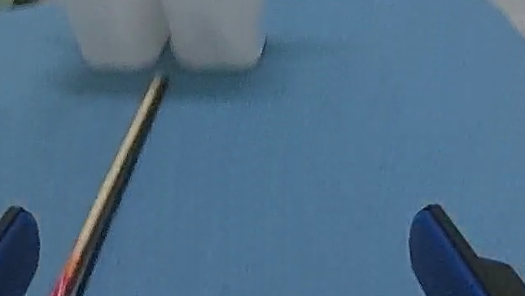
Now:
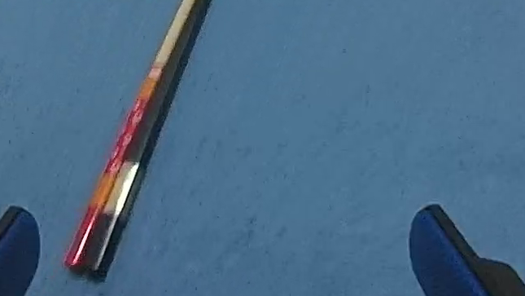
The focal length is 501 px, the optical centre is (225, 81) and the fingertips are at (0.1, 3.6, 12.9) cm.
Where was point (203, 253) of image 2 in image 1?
out of view
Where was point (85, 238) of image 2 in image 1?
out of view
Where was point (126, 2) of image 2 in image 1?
[58, 181]
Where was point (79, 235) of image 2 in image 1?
out of view
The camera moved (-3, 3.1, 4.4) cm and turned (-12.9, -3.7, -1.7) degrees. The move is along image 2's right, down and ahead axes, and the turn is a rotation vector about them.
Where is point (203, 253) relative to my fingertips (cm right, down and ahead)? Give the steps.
In image 1: out of view, so can't triangulate
Depth by eye: about 14.8 cm
Right of the camera: about -0.7 cm
Down from the camera: about 5.3 cm
From the fingertips = (right, down, depth) - fingertips = (-0.7, 5.3, 14.8) - (0.1, 3.6, 12.9) = (-0.8, 1.7, 1.9) cm
Would the fingertips close on that exact spot? no
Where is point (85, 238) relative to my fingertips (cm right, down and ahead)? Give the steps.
In image 1: out of view, so can't triangulate
Depth by eye: about 14.9 cm
Right of the camera: about -4.4 cm
Down from the camera: about 5.0 cm
From the fingertips = (right, down, depth) - fingertips = (-4.4, 5.0, 14.9) - (0.1, 3.6, 12.9) = (-4.5, 1.4, 2.0) cm
Would the fingertips close on that exact spot? no
